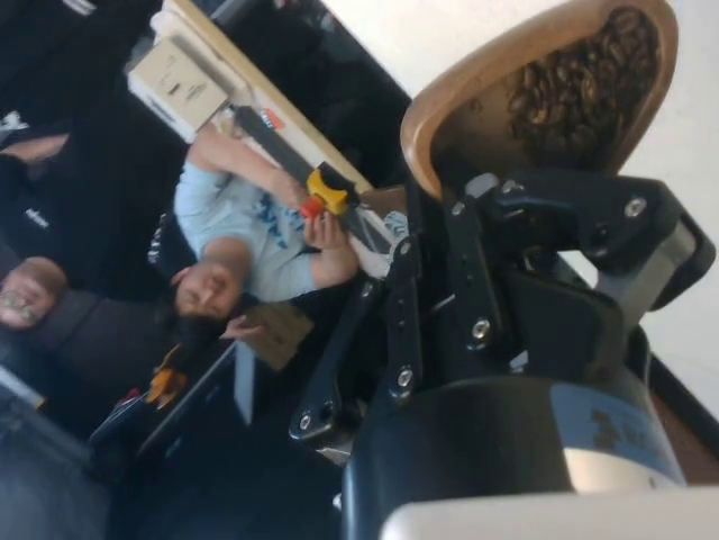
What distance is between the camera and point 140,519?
10.514ft

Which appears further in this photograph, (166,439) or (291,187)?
(166,439)

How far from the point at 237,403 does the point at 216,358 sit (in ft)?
2.300

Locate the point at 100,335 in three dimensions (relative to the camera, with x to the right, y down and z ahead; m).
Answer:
(-1.417, 0.290, 3.729)

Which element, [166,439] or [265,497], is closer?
[265,497]

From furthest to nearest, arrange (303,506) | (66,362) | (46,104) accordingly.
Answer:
(66,362)
(303,506)
(46,104)

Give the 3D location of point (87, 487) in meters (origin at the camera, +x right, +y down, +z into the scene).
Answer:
(-1.427, 1.066, 3.581)

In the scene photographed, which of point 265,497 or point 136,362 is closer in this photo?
point 265,497

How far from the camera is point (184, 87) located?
114.8 cm

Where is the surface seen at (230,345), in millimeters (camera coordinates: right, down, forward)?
(-743, 361, 3876)

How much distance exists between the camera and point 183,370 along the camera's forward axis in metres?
2.728

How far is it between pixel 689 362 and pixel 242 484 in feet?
7.569

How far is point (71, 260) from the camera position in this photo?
6.699 feet

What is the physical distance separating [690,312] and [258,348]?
7.593 ft

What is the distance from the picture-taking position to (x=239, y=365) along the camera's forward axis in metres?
3.077

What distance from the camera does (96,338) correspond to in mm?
3726

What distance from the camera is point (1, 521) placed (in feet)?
9.126

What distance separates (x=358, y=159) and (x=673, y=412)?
0.762 metres

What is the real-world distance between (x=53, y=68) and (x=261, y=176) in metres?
0.750

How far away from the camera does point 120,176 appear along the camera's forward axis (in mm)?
1951

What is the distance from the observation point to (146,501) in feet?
10.945

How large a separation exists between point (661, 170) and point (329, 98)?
3.402 feet

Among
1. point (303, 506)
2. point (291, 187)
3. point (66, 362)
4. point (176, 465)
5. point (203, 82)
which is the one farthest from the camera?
point (66, 362)
